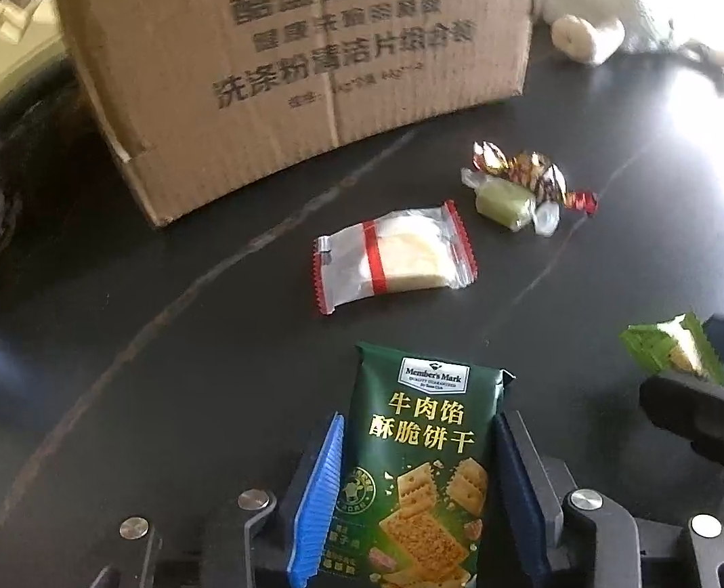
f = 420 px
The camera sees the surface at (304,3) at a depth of 14.2 centimeters.
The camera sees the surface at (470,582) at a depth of 8.9 centimeters.
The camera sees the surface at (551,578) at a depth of 5.7 centimeters.
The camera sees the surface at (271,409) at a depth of 13.8 centimeters.
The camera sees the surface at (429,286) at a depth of 15.5 centimeters.
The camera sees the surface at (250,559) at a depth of 6.2 centimeters.
